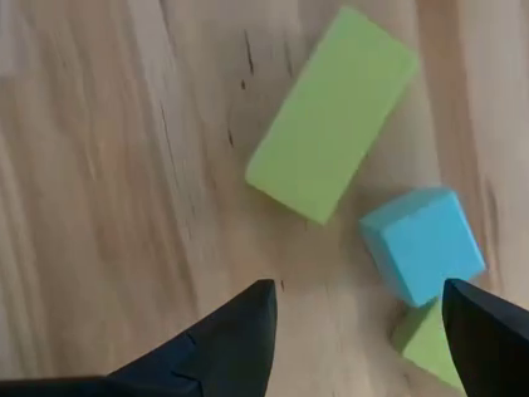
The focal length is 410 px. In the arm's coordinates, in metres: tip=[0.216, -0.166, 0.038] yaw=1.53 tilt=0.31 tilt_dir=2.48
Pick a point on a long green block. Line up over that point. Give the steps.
Long green block: at (331, 114)
Where the gripper would land: (329, 260)
Error right in the image ≈ -0.005 m
Error up in the image ≈ 0.050 m
Image right, in the arm's axes = (cos(yaw), sin(yaw)) = (cos(1.53), sin(1.53)) = (0.041, 0.999)
Image up, in the arm's axes = (-sin(yaw), cos(yaw)) = (-0.999, 0.041)
Move = error right * image right + error up * image up = -0.005 * (0.041, 0.999) + 0.050 * (-0.999, 0.041) = (-0.050, -0.003) m
New position = tip + move = (0.216, -0.166) + (-0.050, -0.003) = (0.166, -0.169) m
Distance to move = sqrt((-0.050)^2 + (-0.003)^2) = 0.050 m
Lined up to begin with (within 0.02 m)? 0.050 >= 0.02, so no
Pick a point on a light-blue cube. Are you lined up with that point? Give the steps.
Light-blue cube: at (421, 245)
Where the gripper would land: (329, 260)
Error right in the image ≈ 0.025 m
Error up in the image ≈ 0.009 m
Image right, in the arm's axes = (cos(yaw), sin(yaw)) = (cos(1.53), sin(1.53)) = (0.041, 0.999)
Image up, in the arm's axes = (-sin(yaw), cos(yaw)) = (-0.999, 0.041)
Move = error right * image right + error up * image up = 0.025 * (0.041, 0.999) + 0.009 * (-0.999, 0.041) = (-0.008, 0.025) m
New position = tip + move = (0.216, -0.166) + (-0.008, 0.025) = (0.208, -0.141) m
Distance to move = sqrt((-0.008)^2 + 0.025^2) = 0.026 m
Lined up (within 0.02 m)? 0.026 >= 0.02, so no
